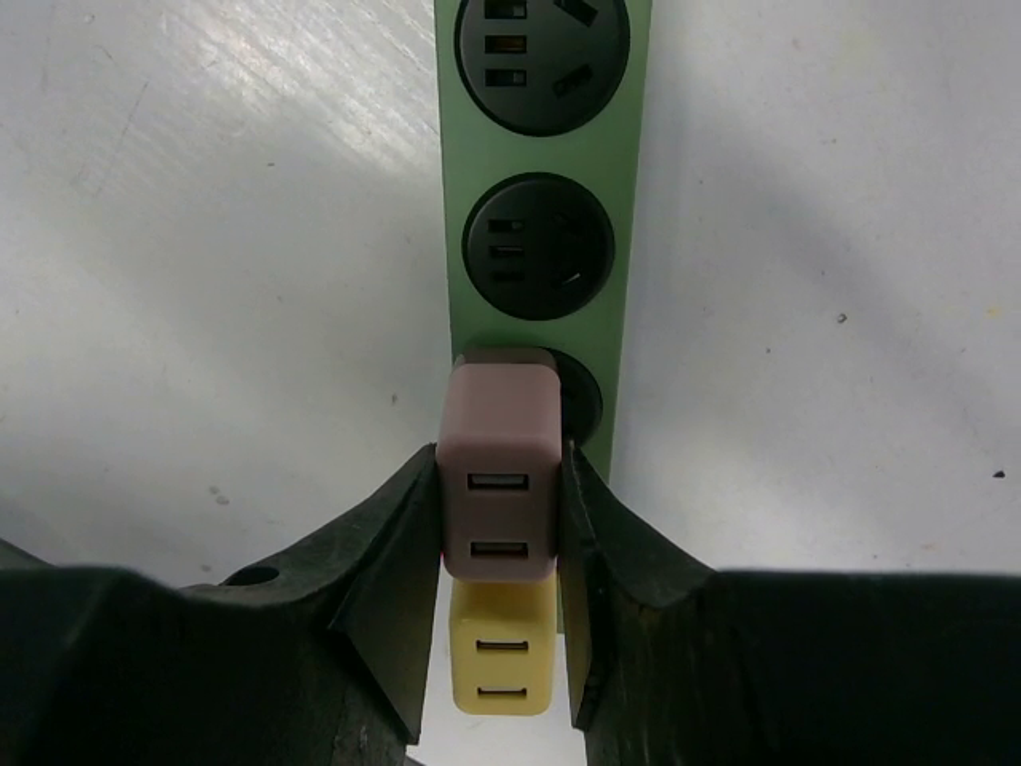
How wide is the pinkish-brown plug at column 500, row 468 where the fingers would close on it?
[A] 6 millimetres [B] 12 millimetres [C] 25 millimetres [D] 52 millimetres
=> [C]
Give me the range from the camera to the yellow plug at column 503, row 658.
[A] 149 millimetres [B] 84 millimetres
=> [A]
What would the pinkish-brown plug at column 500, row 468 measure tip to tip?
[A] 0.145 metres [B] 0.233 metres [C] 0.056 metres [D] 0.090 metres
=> [C]
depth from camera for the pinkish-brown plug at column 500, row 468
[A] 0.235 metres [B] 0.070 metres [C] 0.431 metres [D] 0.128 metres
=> [D]
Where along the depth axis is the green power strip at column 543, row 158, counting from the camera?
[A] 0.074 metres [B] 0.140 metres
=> [B]
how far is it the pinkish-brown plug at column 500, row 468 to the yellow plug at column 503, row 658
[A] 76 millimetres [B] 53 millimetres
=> [B]
